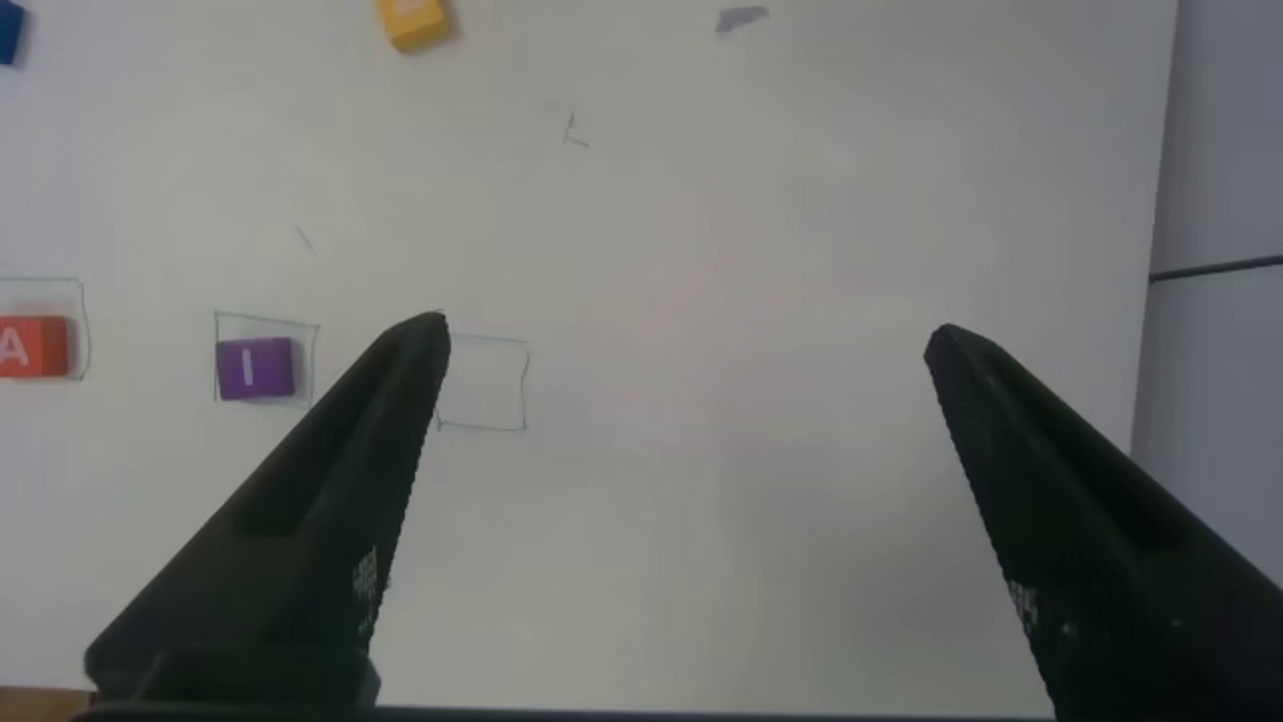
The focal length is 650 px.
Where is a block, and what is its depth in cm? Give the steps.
Position in the image: (255, 359)
Opposite edges: (217, 370), (293, 366)
Apparent span = sqrt((293 - 217)**2 + (370 - 366)**2) = 76 px
Physical span ~ 3.5 cm
Depth = focal length * physical span / apparent span = 650 * 3.5 / 76 = 29.9 cm
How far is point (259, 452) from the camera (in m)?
0.336
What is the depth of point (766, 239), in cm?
34.6
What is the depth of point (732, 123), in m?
0.342
